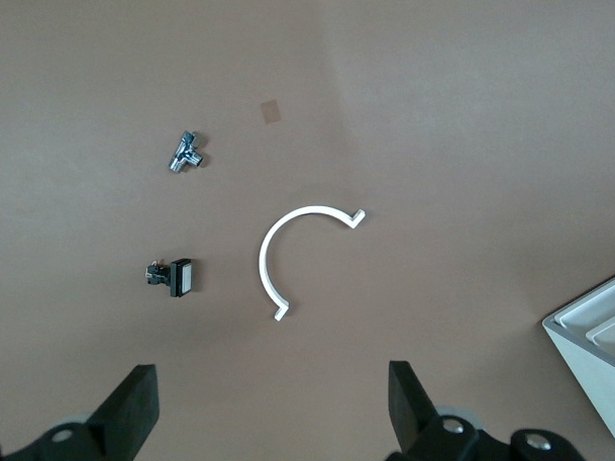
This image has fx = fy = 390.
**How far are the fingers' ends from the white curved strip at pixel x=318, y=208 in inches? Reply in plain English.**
The white curved strip at pixel x=318, y=208 is located 16 inches from the end effector's fingertips.

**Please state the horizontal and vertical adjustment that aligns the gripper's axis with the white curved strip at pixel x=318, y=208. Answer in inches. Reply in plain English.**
Aligning the claw with the white curved strip at pixel x=318, y=208 in the gripper's frame takes 1 inch right and 2 inches up.

